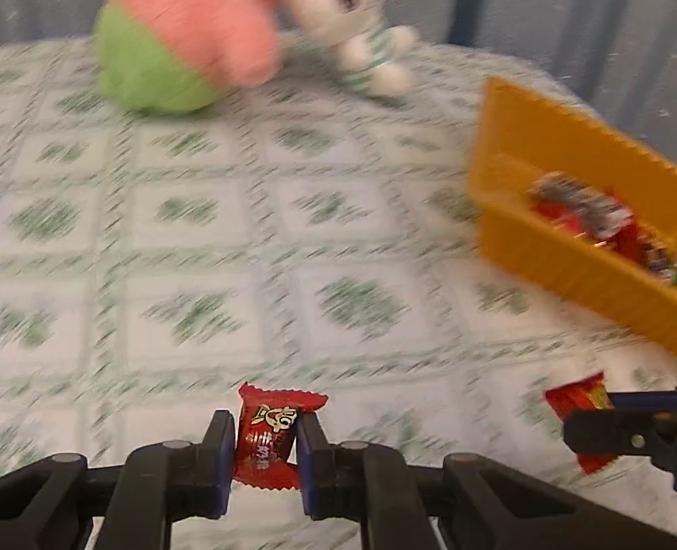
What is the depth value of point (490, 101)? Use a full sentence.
The z-distance from the camera to point (490, 101) is 38.7 cm.

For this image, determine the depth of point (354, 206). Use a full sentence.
As far as I can tell, point (354, 206) is 36.0 cm from the camera.

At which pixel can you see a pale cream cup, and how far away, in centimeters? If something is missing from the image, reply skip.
skip

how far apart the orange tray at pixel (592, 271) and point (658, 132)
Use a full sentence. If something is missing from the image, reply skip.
As the crow flies, the orange tray at pixel (592, 271) to point (658, 132) is 73.3 cm.

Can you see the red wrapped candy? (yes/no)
yes

